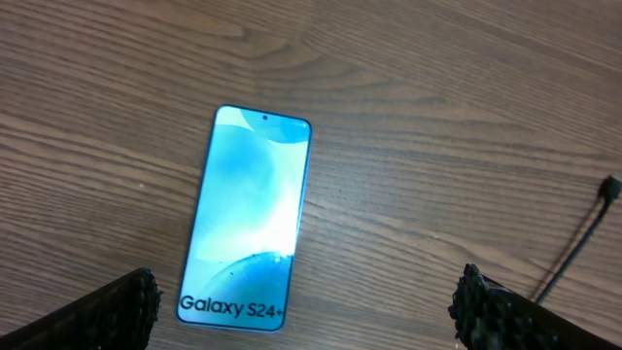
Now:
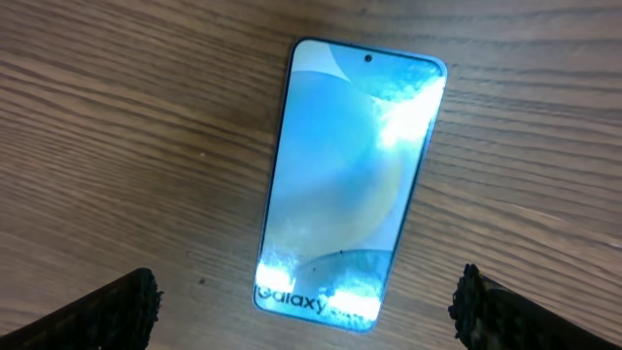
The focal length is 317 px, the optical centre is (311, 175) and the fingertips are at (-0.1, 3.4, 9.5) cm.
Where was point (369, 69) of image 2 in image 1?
[266, 124]
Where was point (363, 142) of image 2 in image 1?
[265, 171]
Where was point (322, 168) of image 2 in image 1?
[237, 189]
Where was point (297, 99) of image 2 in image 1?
[219, 143]
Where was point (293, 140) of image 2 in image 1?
[216, 170]
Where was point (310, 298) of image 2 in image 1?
[228, 303]
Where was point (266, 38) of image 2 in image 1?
[197, 106]
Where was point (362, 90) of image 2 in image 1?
[262, 137]
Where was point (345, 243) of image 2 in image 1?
[255, 248]
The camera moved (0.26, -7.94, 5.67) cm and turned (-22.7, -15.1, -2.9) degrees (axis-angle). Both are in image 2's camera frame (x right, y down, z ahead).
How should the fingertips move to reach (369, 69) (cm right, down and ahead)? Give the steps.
Match in image 1: (266, 124)
Lens distortion: small
Corrected for the turn = (266, 124) rotated by (22.7, 15.1, 2.9) degrees = (357, -23)
Shift in y = -23 − 69 = -92 px
Pixels from centre = -23 − 175 = -198 px
Depth = (focal length × move down − pixels from centre × move ahead) ÷ shift = (317 × (-7.94) − (-198) × 5.67) ÷ (-92) = (-2516.98 − (-1122.66)) ÷ (-92) = -1394.32 ÷ (-92) = 15.2 cm
Right of the camera = (x − centre x) × depth ÷ focal length = (369 − 311) × 15.2 ÷ 317 = 2.8 cm
Down from the camera = (y − centre y) × depth ÷ focal length = (69 − 175) × 15.2 ÷ 317 = -5.1 cm
From the fingertips = (right, down, depth) − fingertips = (2.8, -5.1, 15.2) − (-0.1, 3.4, 9.5) = (2.9, -8.5, 5.7) cm
Between the fingers? no
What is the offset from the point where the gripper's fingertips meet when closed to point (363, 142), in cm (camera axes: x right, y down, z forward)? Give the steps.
Match in image 1: (265, 171)
Lens distortion: small
Corrected for the turn = (265, 171) rotated by (22.7, 15.1, 2.9) degrees = (354, 37)
Shift in y = 37 − 142 = -105 px
Pixels from centre = 37 − 175 = -138 px
Depth = (focal length × move down − pixels from centre × move ahead) ÷ shift = (317 × (-7.94) − (-138) × 5.67) ÷ (-105) = (-2516.98 − (-782.46)) ÷ (-105) = -1734.52 ÷ (-105) = 16.5 cm
Right of the camera = (x − centre x) × depth ÷ focal length = (363 − 311) × 16.5 ÷ 317 = 2.7 cm
Down from the camera = (y − centre y) × depth ÷ focal length = (142 − 175) × 16.5 ÷ 317 = -1.7 cm
From the fingertips = (right, down, depth) − fingertips = (2.7, -1.7, 16.5) − (-0.1, 3.4, 9.5) = (2.8, -5.1, 7.0) cm
Between the fingers? no
